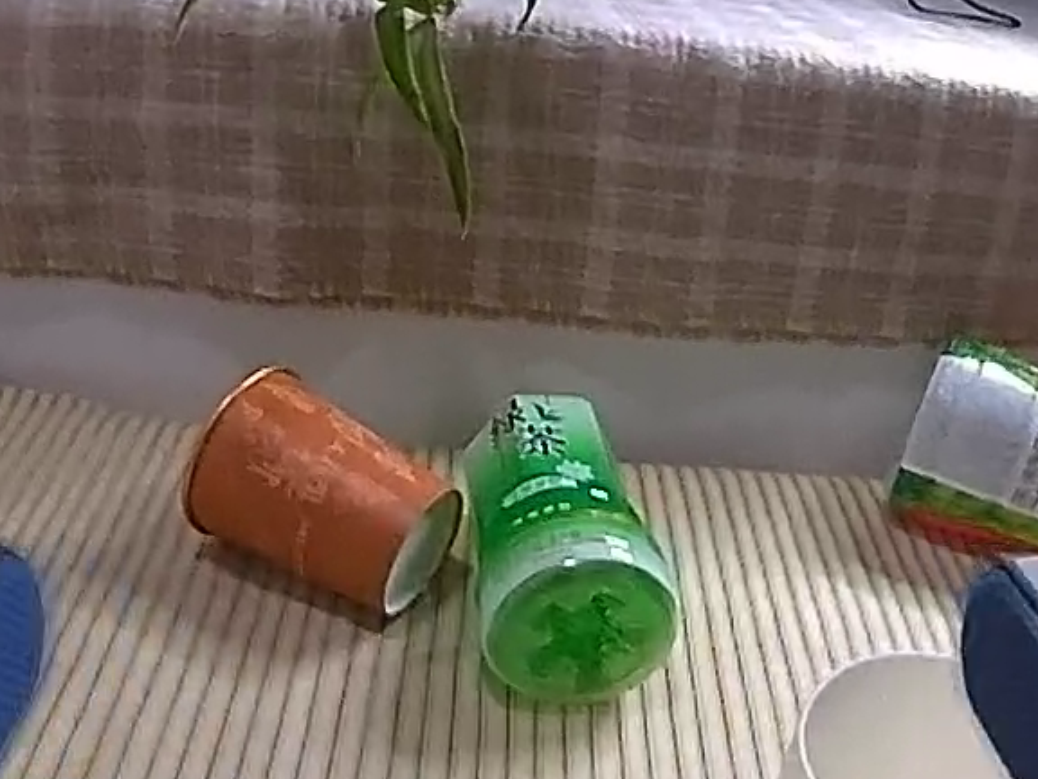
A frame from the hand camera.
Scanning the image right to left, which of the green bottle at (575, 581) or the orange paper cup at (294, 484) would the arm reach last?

the orange paper cup

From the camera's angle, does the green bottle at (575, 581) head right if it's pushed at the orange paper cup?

no

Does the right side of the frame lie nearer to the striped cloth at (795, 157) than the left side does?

yes

